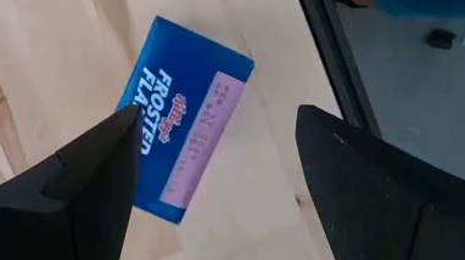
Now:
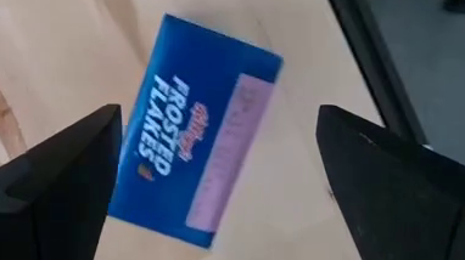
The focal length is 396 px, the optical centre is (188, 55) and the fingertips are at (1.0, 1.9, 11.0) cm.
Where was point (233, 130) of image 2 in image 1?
[207, 119]
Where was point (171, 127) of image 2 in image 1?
[154, 113]
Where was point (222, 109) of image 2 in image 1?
[199, 101]
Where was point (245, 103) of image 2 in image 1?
[219, 97]
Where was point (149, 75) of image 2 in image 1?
[138, 67]
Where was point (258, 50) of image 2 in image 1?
[234, 53]
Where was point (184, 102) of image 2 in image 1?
[167, 92]
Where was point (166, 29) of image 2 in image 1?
[156, 29]
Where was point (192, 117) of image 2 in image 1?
[173, 105]
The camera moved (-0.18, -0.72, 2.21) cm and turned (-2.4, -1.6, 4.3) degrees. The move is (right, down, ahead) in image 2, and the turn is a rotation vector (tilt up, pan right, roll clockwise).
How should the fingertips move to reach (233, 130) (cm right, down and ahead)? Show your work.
Same point in image 1: (207, 119)
Lens distortion: small
With the camera's turn undone = (207, 119) rotated by (2.4, 1.6, -4.3) degrees = (222, 100)
Parallax in y = 100 − 130 = -30 px
Pixels from centre = 100 − 55 = 45 px
Depth = (focal length × move down − pixels from centre × move ahead) / parallax = (396 × (-0.72) − 45 × 2.21) / (-30) = (-285.12 − 99.45) / (-30) = -384.57 / (-30) = 12.8 cm
Right of the camera = (x − centre x) × depth / focal length = (233 − 188) × 12.8 / 396 = 1.5 cm
Down from the camera = (y − centre y) × depth / focal length = (130 − 55) × 12.8 / 396 = 2.4 cm
Offset = (right, down, depth) − fingertips = (1.5, 2.4, 12.8) − (1.0, 1.9, 11.0) = (0.5, 0.5, 1.8) cm
Would closing now pinch that exact spot? no
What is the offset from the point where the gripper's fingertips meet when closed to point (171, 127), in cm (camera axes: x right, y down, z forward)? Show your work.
Same point in image 1: (154, 113)
Lens distortion: small
With the camera's turn undone = (154, 113) rotated by (2.4, 1.6, -4.3) degrees = (169, 98)
Parallax in y = 98 − 127 = -29 px
Pixels from centre = 98 − 55 = 43 px
Depth = (focal length × move down − pixels from centre × move ahead) / parallax = (396 × (-0.72) − 43 × 2.21) / (-29) = (-285.12 − 95.03) / (-29) = -380.15 / (-29) = 13.1 cm
Right of the camera = (x − centre x) × depth / focal length = (171 − 188) × 13.1 / 396 = -0.6 cm
Down from the camera = (y − centre y) × depth / focal length = (127 − 55) × 13.1 / 396 = 2.4 cm
Offset = (right, down, depth) − fingertips = (-0.6, 2.4, 13.1) − (1.0, 1.9, 11.0) = (-1.6, 0.5, 2.1) cm
Would closing now pinch that exact spot? no
